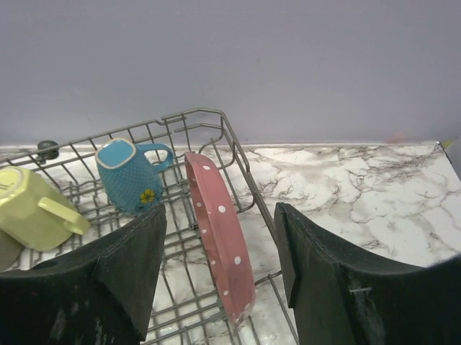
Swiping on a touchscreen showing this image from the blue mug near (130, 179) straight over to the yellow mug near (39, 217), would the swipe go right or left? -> left
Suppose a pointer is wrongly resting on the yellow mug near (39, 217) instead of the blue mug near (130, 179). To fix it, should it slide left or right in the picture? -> right
